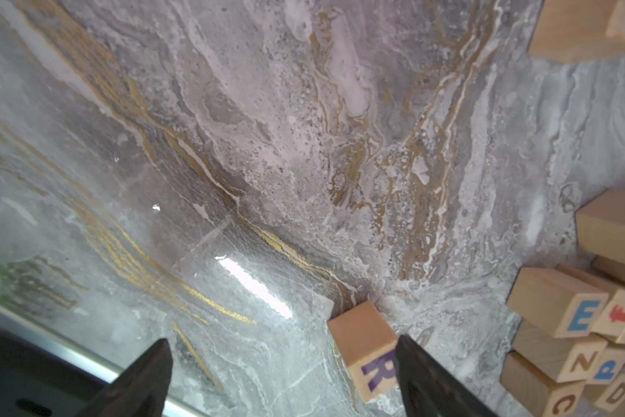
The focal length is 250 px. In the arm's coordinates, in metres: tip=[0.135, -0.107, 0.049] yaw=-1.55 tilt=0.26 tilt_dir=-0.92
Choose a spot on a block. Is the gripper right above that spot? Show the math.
Block: pixel (561, 305)
Spot straight below the gripper: (268, 284)
Error right in the picture ≈ 0.172 m
Error up in the picture ≈ -0.021 m
Picture right, in the arm's axes = (cos(yaw), sin(yaw)) = (cos(-1.55), sin(-1.55)) = (0.021, -1.000)
Picture up, in the arm's axes = (-sin(yaw), cos(yaw)) = (1.000, 0.021)
Move = error right × picture right + error up × picture up = 0.172 × (0.021, -1.000) + (-0.021) × (1.000, 0.021) = (-0.017, -0.172) m
Goal = tip + move = (0.135, -0.107) + (-0.017, -0.172) = (0.118, -0.279) m
Distance to move = √((-0.017)² + (-0.172)²) = 0.173 m
Lined up (within 0.02 m)? 0.173 ≥ 0.02, so no
